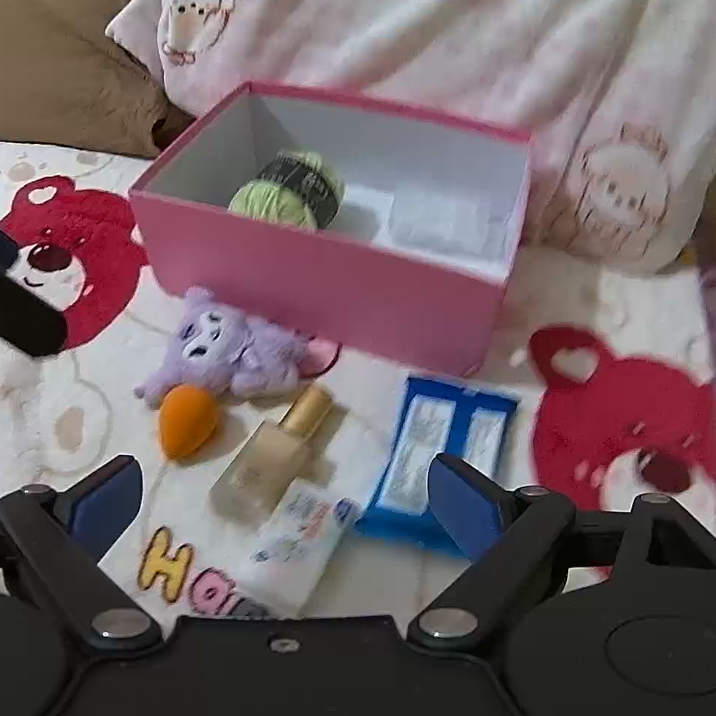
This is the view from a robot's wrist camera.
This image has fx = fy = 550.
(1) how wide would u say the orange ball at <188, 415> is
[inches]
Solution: 1.6 in
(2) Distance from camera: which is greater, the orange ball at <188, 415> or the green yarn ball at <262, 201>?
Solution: the green yarn ball
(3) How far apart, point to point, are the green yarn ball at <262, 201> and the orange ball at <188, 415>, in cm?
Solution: 18.3 cm
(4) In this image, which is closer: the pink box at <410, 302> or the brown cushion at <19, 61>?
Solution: the pink box
